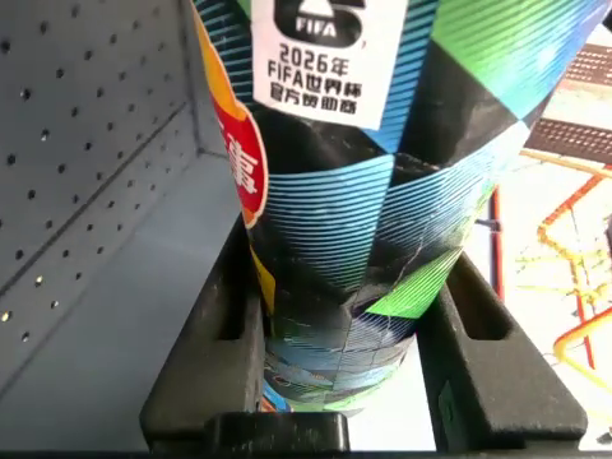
Q: Where along the depth axis is point (148, 258), counting from the camera?
A) 48.8cm
B) 32.6cm
A: B)
Q: Give me the range from the camera to point (21, 427).
A) 23.6cm
B) 15.9cm
C) 7.2cm
D) 10.7cm
A: A)
Q: Relative to the camera, is point (31, 319) farther off than point (181, 46)?
A) No
B) Yes
A: A)
